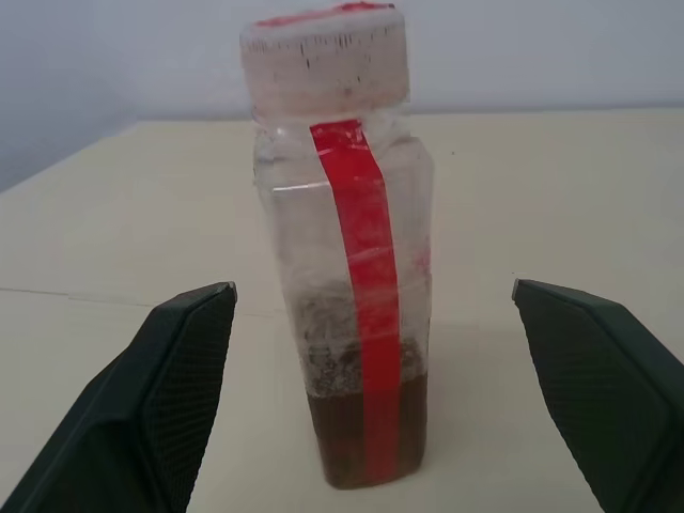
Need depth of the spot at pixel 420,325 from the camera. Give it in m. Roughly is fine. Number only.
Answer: 0.14
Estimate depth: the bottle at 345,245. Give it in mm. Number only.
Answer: 111
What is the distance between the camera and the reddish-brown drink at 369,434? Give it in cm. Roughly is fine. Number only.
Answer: 15
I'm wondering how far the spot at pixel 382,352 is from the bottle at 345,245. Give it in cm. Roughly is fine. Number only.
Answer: 4
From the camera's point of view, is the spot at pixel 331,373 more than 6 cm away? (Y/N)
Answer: Y
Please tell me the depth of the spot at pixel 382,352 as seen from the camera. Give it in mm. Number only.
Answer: 135
